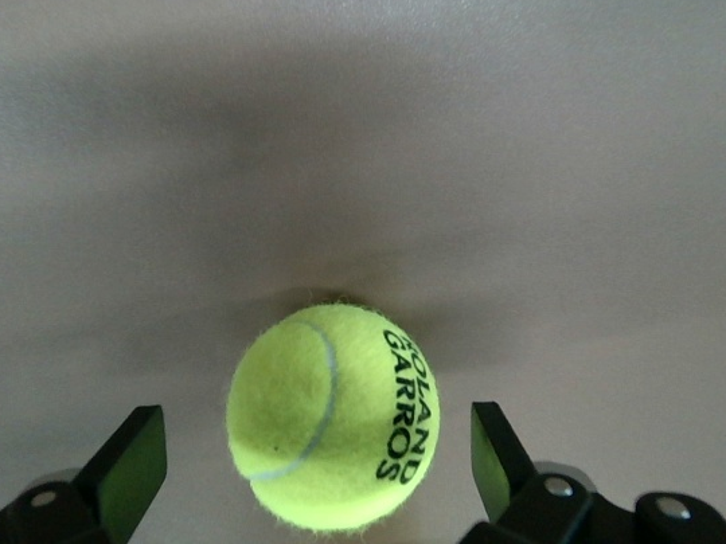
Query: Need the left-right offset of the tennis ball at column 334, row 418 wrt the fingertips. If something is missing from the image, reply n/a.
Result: The lateral offset of the tennis ball at column 334, row 418 from the gripper fingertips is 0.2 inches to the right.
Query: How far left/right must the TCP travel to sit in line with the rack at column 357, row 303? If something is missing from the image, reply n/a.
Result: n/a
